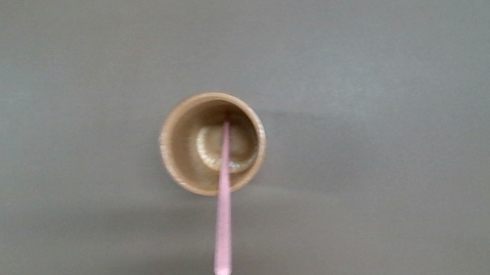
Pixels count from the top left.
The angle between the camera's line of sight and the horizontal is 86 degrees.
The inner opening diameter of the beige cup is 0.07m.
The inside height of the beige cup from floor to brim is 0.12m.
